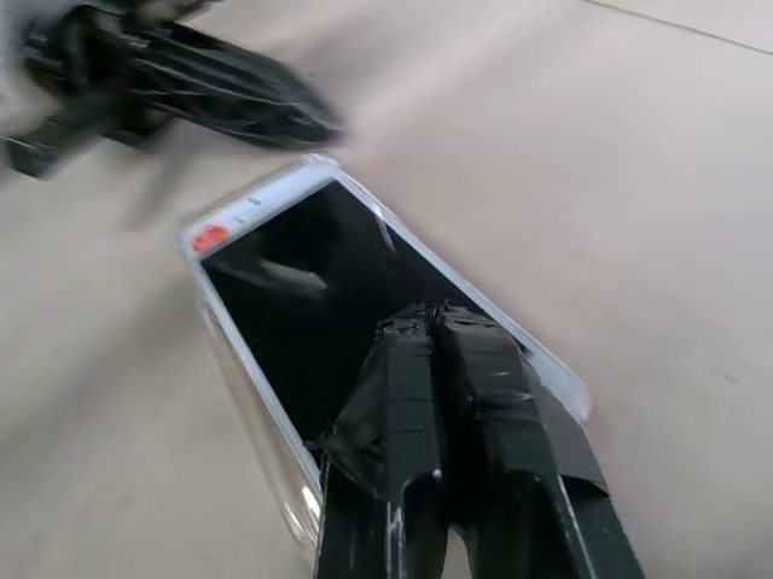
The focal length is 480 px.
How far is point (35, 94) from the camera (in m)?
0.176
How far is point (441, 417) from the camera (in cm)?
6.3
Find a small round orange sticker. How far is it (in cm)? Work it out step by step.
Location: (208, 238)
Endpoints: (193, 245), (225, 229)
Apparent size = √((225 - 193)² + (245 - 229)²) = 36 px
Physical size ≈ 1.2 cm
Depth = focal length × physical size / apparent size = 480 × 1.2 / 36 = 16.0 cm
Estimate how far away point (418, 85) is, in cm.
20.2
